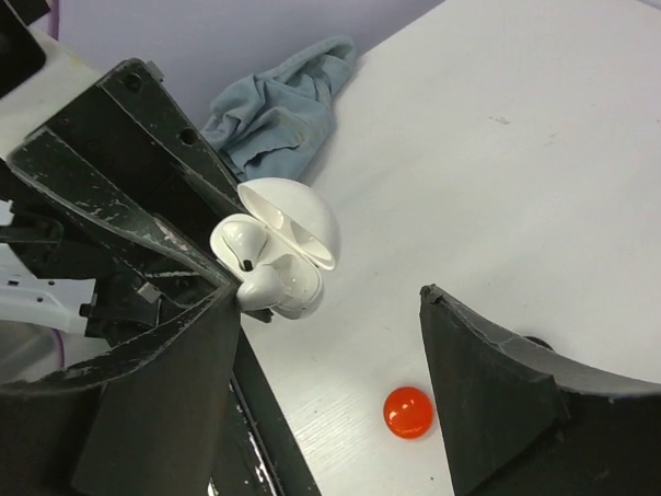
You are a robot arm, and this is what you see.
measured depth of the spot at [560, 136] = 522 mm
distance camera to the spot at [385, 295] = 496 mm
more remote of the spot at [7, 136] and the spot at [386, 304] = the spot at [386, 304]
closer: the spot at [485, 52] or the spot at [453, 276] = the spot at [453, 276]
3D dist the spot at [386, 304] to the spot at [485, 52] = 413 mm
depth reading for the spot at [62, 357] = 597 mm
